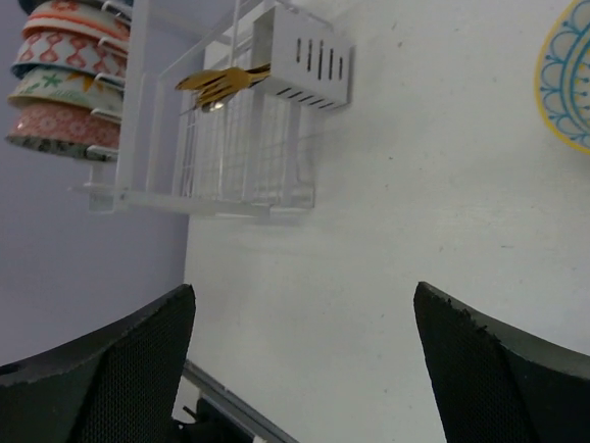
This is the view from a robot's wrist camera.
measured fingertip distance to the cutlery cup at (x=306, y=66): 360 millimeters
fingertip-to-yellow-and-teal bowl at (x=587, y=71) lateral offset: right 195 millimeters
axial distance tip to the yellow-and-teal bowl at (x=587, y=71): 180 millimeters
